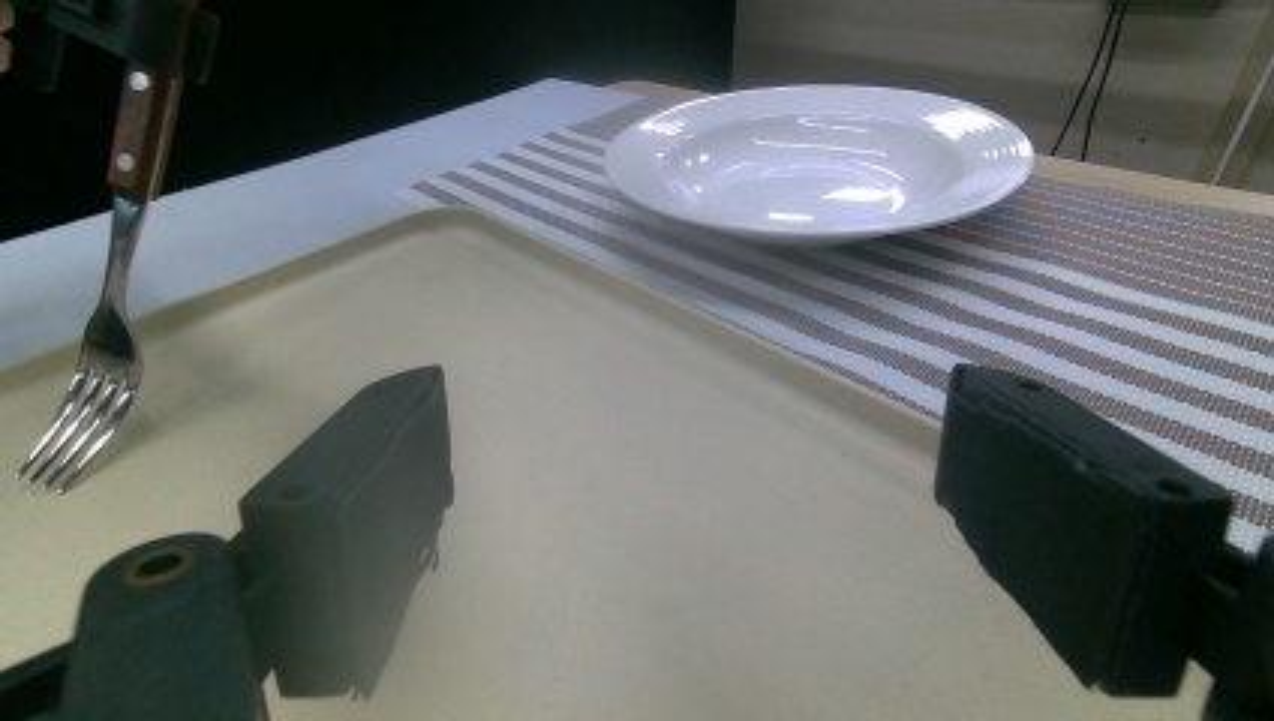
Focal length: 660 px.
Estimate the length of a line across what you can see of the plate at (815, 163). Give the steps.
Actual size ≈ 20.0 cm
Edges: (605, 166), (1032, 166)
Size in pixels = 1032 − 605 = 427 px
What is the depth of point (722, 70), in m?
1.333
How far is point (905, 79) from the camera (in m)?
1.377
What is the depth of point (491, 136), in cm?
50.1
